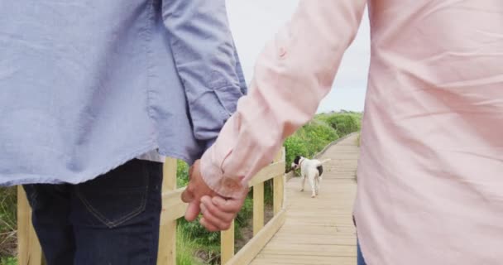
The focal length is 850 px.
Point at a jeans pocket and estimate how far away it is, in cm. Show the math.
Location: (115, 195)
Edges: (75, 220), (148, 175)
Size in pixels = sqrt((148 - 75)^2 + (220 - 175)^2) = 86 px
Actual size ≈ 16.3 cm
Depth = focal length * actual size / size in pixels = 850 * 16.3 / 86 = 161.1 cm
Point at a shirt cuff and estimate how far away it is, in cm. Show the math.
Location: (219, 177)
Edges: (201, 158), (238, 197)
Size in pixels = sqrt((238 - 201)^2 + (197 - 158)^2) = 54 px
Actual size ≈ 10.3 cm
Depth = focal length * actual size / size in pixels = 850 * 10.3 / 54 = 162.1 cm
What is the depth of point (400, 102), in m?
1.430
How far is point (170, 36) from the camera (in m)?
1.672
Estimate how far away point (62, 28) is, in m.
1.602
